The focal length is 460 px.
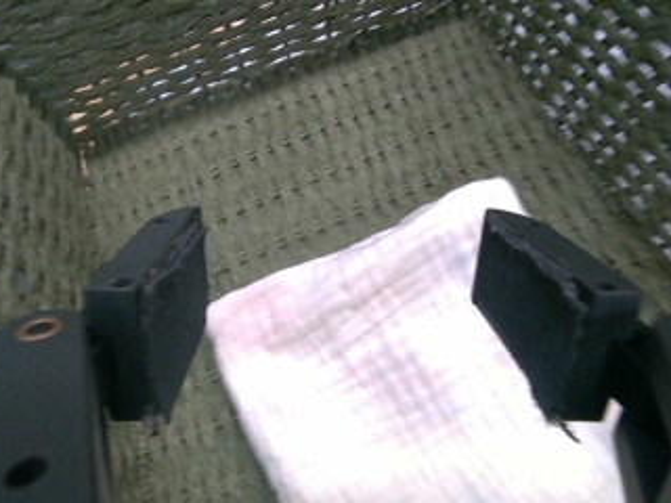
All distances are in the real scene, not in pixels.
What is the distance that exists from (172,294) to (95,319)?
0.048 ft

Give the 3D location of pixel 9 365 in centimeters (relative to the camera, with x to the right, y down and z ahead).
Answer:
(-4.7, 1.6, 6.2)

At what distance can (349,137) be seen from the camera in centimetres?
25.1

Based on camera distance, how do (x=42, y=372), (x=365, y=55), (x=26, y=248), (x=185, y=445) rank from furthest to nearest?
(x=365, y=55) > (x=185, y=445) > (x=26, y=248) > (x=42, y=372)

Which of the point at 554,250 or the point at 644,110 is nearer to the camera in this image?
the point at 554,250

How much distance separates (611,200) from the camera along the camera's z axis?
22.1cm

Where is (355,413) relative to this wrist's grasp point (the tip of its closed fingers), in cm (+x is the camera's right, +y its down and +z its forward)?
(0.3, 6.1, 6.5)

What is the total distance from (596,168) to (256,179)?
0.17m

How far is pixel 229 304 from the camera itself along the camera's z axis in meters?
0.20

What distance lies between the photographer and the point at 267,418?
178mm

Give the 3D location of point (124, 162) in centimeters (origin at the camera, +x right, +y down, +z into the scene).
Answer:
(-12.2, -5.2, 25.7)

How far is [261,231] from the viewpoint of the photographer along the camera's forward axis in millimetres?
234

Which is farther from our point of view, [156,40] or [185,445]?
[156,40]

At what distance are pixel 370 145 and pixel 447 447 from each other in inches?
6.03

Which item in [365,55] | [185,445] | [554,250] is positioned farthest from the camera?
[365,55]

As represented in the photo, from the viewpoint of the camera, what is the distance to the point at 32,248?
175 mm

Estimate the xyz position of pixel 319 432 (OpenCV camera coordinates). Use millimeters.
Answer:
(-6, 70, 174)

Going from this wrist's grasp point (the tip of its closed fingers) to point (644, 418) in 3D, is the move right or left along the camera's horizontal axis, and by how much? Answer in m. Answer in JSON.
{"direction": "right", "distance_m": 0.041}

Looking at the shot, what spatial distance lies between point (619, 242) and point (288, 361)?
161 millimetres

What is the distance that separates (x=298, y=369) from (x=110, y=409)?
0.370 feet

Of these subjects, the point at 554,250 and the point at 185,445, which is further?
the point at 185,445

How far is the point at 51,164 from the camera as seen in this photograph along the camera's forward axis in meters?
0.22

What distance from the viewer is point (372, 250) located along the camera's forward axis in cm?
18.2

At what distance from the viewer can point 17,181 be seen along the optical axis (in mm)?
180

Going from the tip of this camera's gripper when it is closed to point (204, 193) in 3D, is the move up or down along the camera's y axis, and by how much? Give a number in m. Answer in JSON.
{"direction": "up", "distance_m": 0.033}

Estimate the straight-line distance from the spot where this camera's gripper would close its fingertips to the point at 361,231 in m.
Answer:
0.12

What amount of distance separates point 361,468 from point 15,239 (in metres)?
0.16
